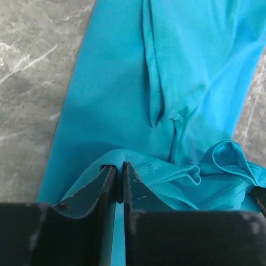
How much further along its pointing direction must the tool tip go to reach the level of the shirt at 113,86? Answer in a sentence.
Counting only the direction the gripper points, the shirt at 113,86 is ahead of the jaw tips by 79 millimetres.
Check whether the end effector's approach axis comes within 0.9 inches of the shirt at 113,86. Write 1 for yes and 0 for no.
1
